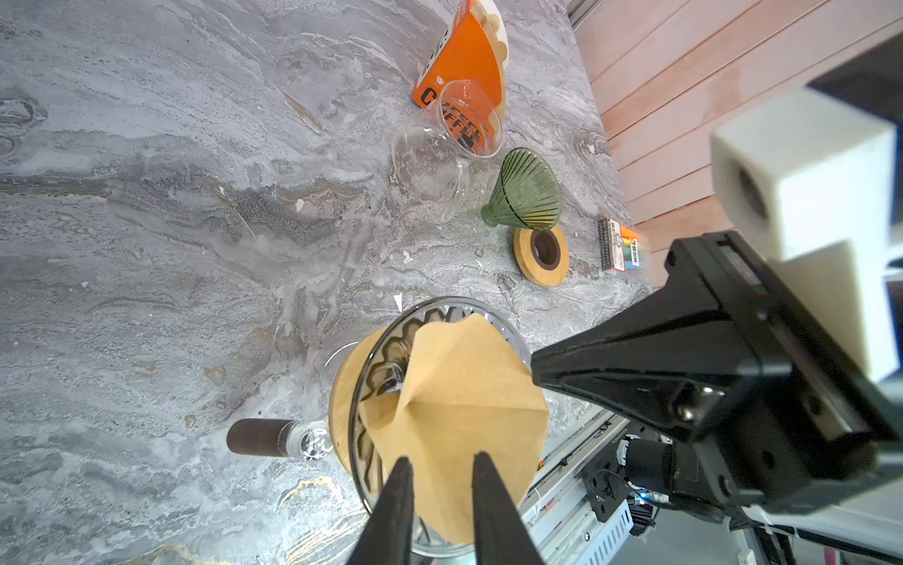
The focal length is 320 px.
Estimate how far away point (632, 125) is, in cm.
66.6
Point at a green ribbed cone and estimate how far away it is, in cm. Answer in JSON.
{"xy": [528, 190], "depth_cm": 40.2}
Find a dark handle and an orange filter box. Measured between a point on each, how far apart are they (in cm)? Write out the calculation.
Dark handle: pixel (253, 435), depth ≈ 20.1 cm
Orange filter box: pixel (463, 58), depth ≈ 34.5 cm
Offset in the image plane ≈ 35.2 cm
Depth offset = 34.5 - 20.1 = 14.4 cm
Distance = √(offset in the image plane² + depth offset²) = √(35.2² + 14.4²) = 38.0 cm
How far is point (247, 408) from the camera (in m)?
0.258
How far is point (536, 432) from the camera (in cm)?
15.4
